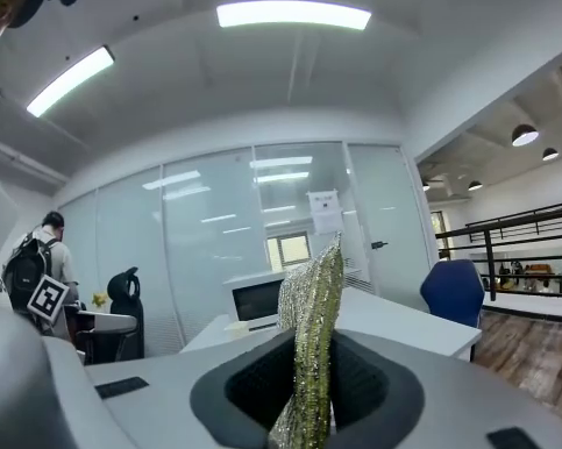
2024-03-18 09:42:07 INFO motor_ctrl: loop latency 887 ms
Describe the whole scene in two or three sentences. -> A wide-angle view shows a bright office with white desks, frosted glass partitions and long ceiling lights. A glittery gold and silver strip of material is held up close to the camera, in front of a dark gripper. A person wearing a backpack stands on the left, and a blue chair sits near a railing on the right.
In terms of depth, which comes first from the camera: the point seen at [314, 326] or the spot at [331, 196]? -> point seen at [314, 326]
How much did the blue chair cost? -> The photo can't tell us what the chair cost.
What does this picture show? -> It shows an office with desks and glass walls, seen from a gripper camera with a shiny, glittery piece of material in the foreground.
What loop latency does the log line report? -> The log line reports a loop latency of 887 ms.
